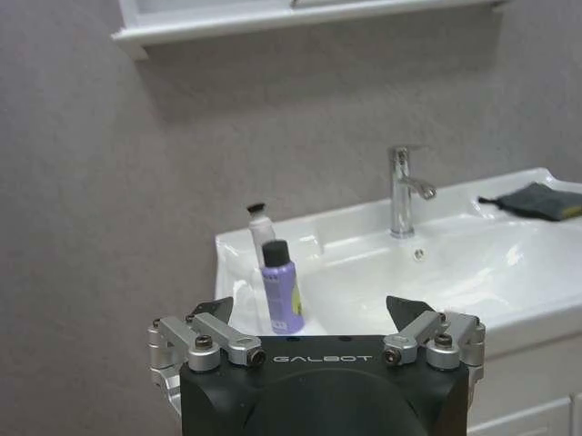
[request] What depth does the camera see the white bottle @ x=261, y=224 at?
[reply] 0.595 m
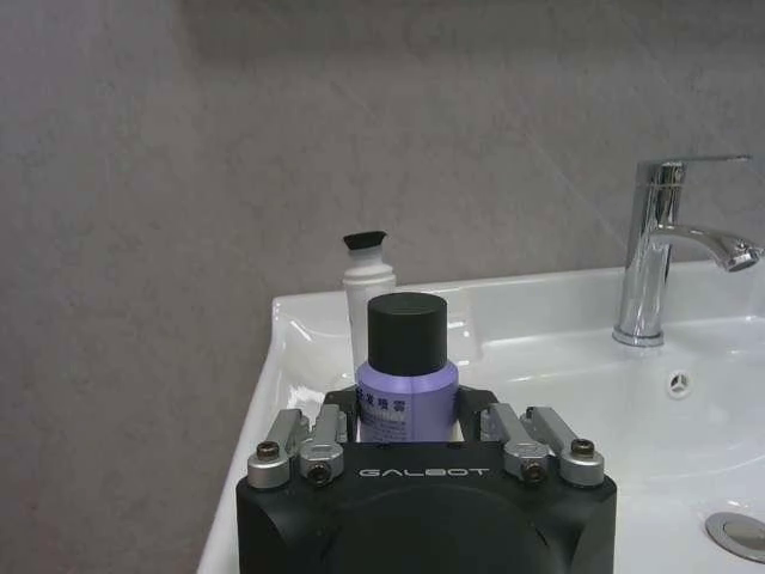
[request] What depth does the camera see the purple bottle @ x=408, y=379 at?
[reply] 0.201 m
